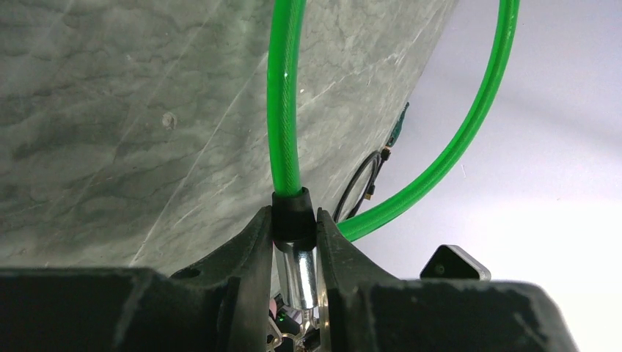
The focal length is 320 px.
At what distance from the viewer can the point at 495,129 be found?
0.540 m

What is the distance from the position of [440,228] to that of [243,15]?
55.7 cm

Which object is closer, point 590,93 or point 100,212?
point 100,212

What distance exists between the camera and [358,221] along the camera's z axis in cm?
17.5

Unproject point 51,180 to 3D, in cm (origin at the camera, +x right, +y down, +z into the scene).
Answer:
(-7.7, 0.1, 9.3)

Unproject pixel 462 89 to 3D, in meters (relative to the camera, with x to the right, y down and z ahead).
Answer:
(0.267, -0.156, 0.552)

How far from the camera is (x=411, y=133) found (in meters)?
0.591

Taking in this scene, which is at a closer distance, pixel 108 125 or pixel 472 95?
pixel 108 125

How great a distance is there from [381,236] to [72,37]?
60.6 cm

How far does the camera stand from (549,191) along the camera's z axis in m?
0.518

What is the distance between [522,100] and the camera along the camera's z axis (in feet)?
1.710

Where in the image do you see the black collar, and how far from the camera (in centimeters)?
(293,213), 13.3 centimeters

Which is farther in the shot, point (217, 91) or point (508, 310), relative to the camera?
point (217, 91)

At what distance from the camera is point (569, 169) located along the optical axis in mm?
506

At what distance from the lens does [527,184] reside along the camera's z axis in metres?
0.530

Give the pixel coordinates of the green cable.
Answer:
(284,96)

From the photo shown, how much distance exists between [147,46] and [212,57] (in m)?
0.029

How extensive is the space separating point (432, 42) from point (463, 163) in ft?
0.712

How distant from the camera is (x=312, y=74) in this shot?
0.656ft
